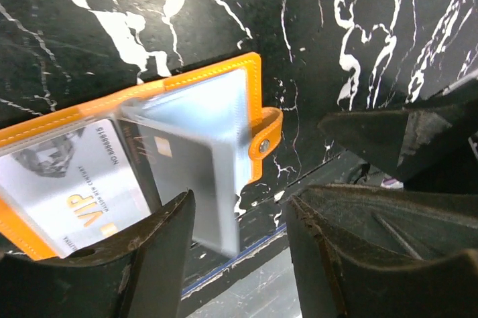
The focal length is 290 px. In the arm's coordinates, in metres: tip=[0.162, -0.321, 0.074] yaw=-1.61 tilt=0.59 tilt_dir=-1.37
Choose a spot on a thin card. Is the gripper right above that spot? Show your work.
Thin card: at (65, 181)
Spot straight below the gripper: (191, 137)
Error right in the image ≈ -0.072 m
Error up in the image ≈ 0.008 m (as if seen from straight overhead; perspective puts the point's pixel below the landing spot)
Image right, in the arm's axes = (cos(yaw), sin(yaw)) = (cos(-1.61), sin(-1.61)) = (-0.039, -0.999)
Image up, in the arm's axes = (-sin(yaw), cos(yaw)) = (0.999, -0.039)
Move = error right * image right + error up * image up = -0.072 * (-0.039, -0.999) + 0.008 * (0.999, -0.039) = (0.011, 0.072) m
Goal = tip + move = (0.162, -0.321) + (0.011, 0.072) = (0.173, -0.249) m
Length of the move = sqrt(0.011^2 + 0.072^2) = 0.073 m
Lined up (within 0.02 m)? 0.073 >= 0.02, so no
